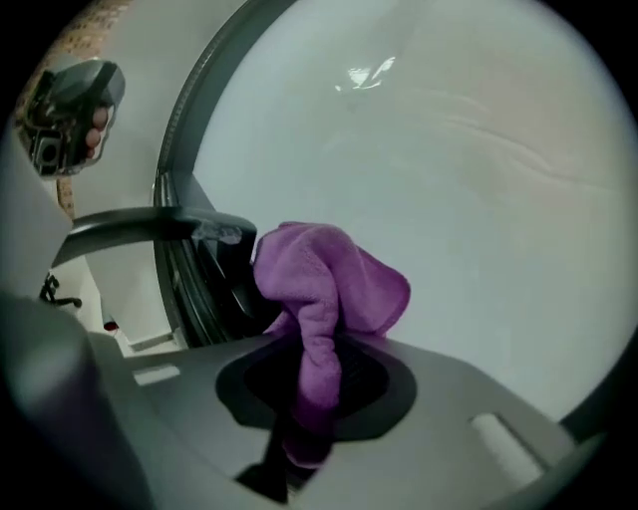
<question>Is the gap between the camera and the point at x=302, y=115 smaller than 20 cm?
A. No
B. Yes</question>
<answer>B</answer>
